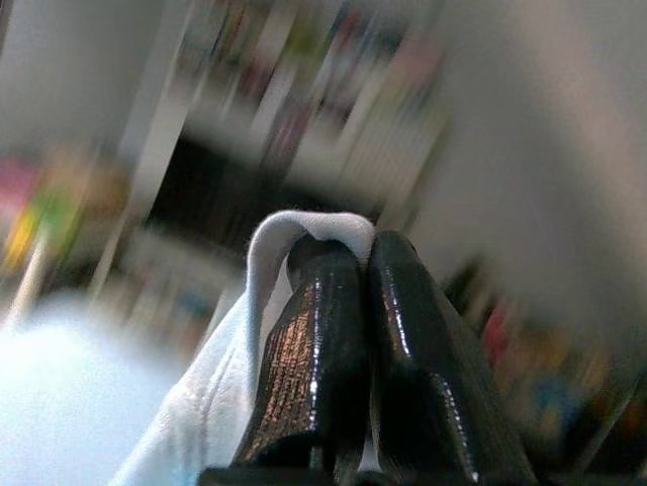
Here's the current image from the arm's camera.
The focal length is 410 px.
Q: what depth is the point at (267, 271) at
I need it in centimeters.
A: 9.4
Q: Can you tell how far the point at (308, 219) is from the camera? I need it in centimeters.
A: 9.1
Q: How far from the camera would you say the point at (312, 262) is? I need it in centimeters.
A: 8.1
